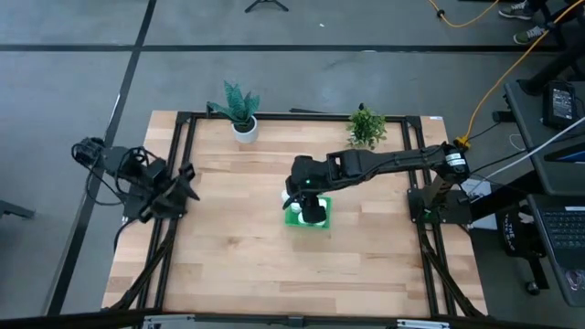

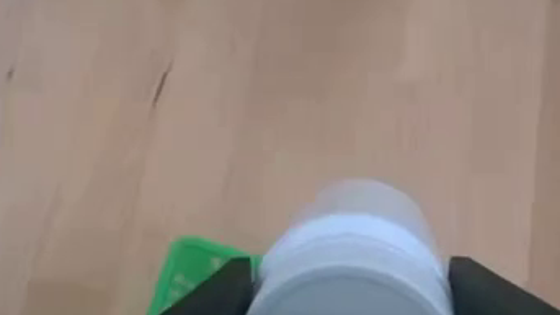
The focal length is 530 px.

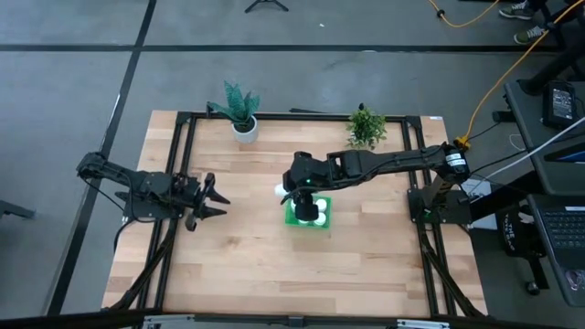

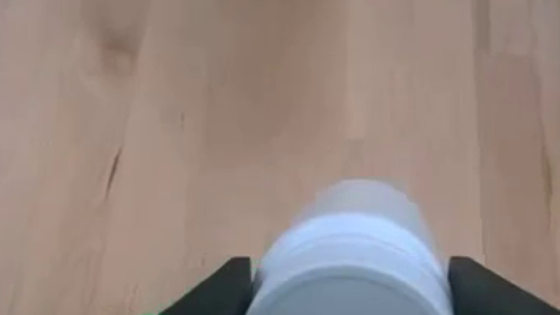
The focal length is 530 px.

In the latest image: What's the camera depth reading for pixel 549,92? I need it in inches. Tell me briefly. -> Estimated at 15.4 inches.
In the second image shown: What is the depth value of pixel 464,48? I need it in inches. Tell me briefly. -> Approximately 14.0 inches.
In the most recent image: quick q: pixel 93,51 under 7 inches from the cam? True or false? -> false
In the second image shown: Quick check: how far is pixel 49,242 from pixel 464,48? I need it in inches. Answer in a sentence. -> It's about 11.2 inches.
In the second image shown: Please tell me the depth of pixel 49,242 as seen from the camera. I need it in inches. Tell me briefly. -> Approximately 11.7 inches.
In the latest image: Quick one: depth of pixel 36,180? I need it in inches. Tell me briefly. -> Depth: 12.9 inches.
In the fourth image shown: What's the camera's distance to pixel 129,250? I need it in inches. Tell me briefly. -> 12.4 inches or so.
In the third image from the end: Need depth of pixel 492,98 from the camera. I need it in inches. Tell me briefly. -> 13.6 inches or so.
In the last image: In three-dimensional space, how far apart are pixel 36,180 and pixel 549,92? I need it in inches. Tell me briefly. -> Just about 14.1 inches.
